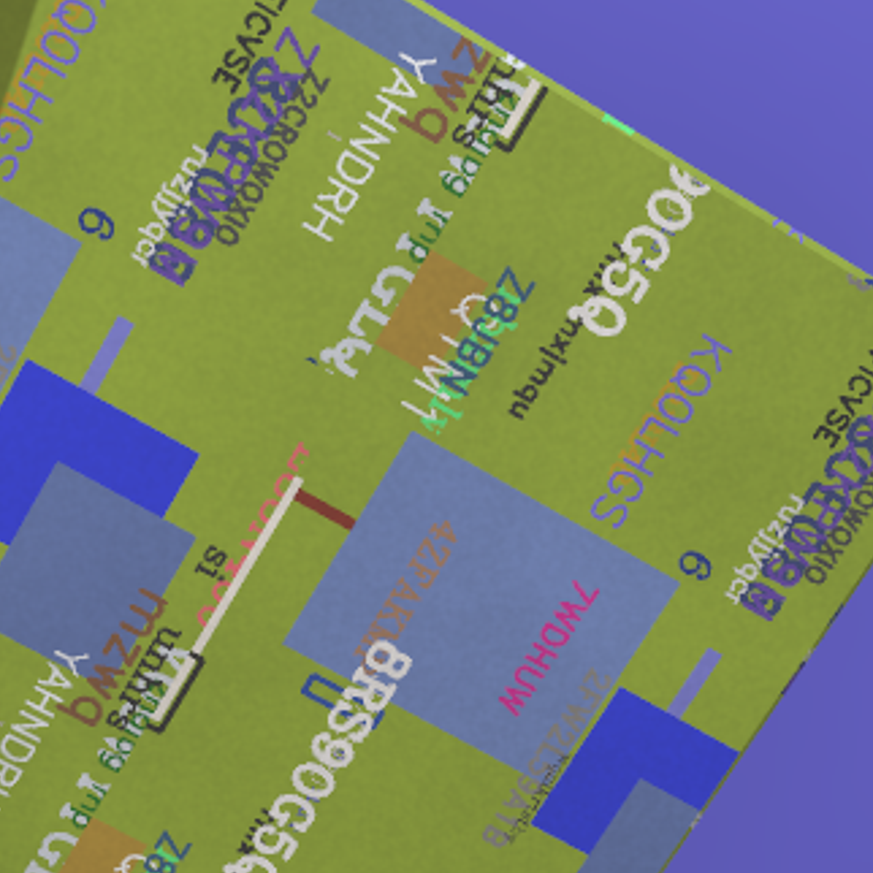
### What direction, left or right, puts the gripper in line with the box near 229,500?
left

### Which way should you move, and how far in each direction, so you point directly at the spot at pixel 692,267? A rough figure will do.
1 inch right, 1 inch up

### What's the distance to the box near 229,500 from the camera position? A rough figure will do.
approx. 6 inches

